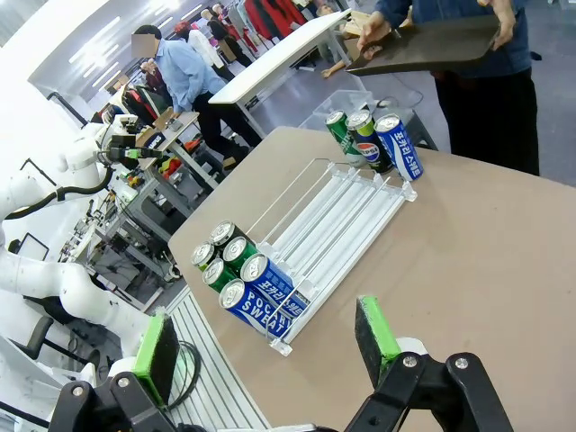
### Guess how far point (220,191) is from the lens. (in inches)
44.0

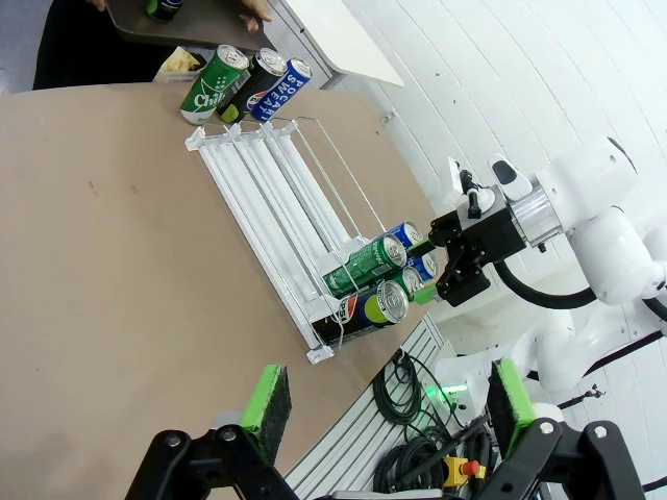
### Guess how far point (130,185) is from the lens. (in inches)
16.6

